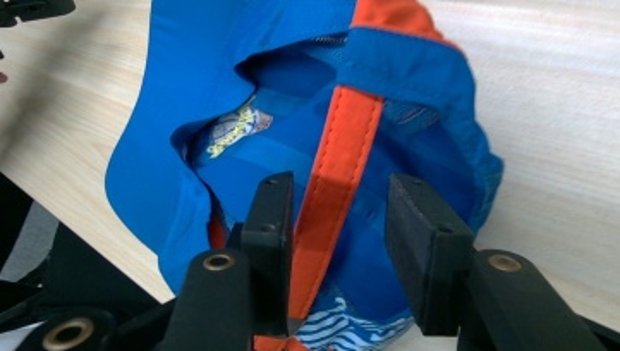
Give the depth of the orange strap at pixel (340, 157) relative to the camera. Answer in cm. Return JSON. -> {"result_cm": 11}
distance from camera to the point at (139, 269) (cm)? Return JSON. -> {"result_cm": 24}
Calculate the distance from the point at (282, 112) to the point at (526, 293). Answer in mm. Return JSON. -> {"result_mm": 167}
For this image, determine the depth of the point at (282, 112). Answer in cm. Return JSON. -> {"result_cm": 21}
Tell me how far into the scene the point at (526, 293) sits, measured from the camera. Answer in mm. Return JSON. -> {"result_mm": 60}
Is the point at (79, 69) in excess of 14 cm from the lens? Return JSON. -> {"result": true}
